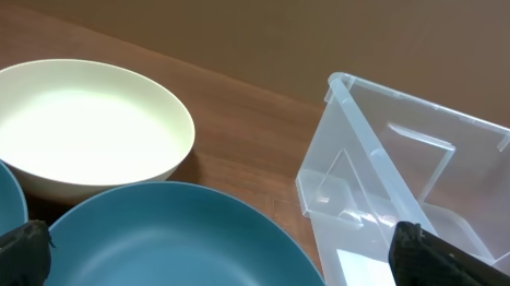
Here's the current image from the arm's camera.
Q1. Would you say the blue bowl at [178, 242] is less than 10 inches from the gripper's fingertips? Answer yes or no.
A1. Yes

